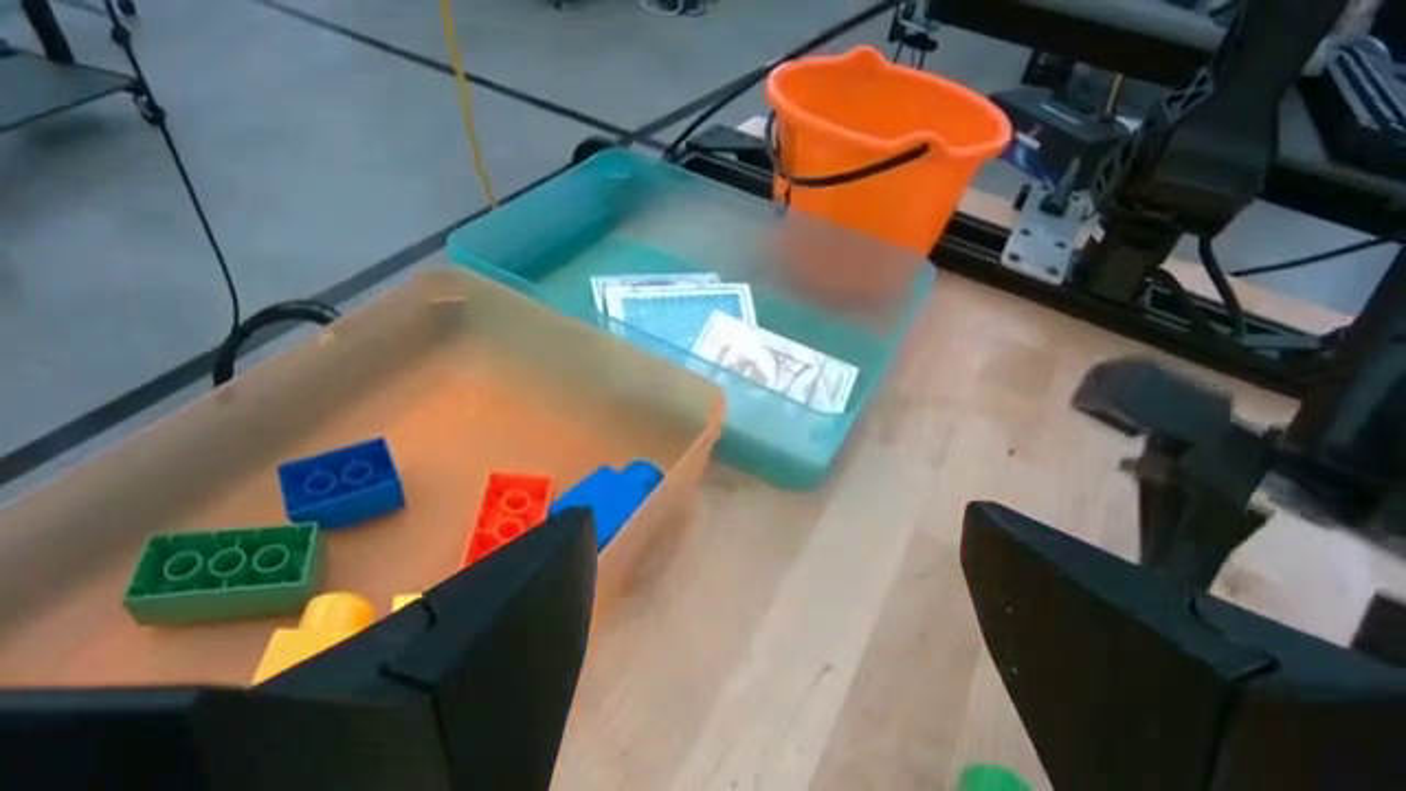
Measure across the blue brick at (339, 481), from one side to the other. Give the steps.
Physical span ≈ 3.6 cm
Edge pixels: (331, 450), (350, 523)
Apparent span = √((350 - 331)² + (523 - 450)²) = 75 px
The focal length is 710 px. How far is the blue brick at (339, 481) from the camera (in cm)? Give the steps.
Depth = focal length · physical span / apparent span = 710 · 3.6 / 75 = 34.1 cm
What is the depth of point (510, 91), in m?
2.90
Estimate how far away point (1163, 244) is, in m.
0.51
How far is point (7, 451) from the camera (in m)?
1.32
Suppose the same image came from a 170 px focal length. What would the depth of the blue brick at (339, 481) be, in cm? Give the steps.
Depth = focal length · physical span / apparent span = 170 · 3.6 / 75 = 8.2 cm
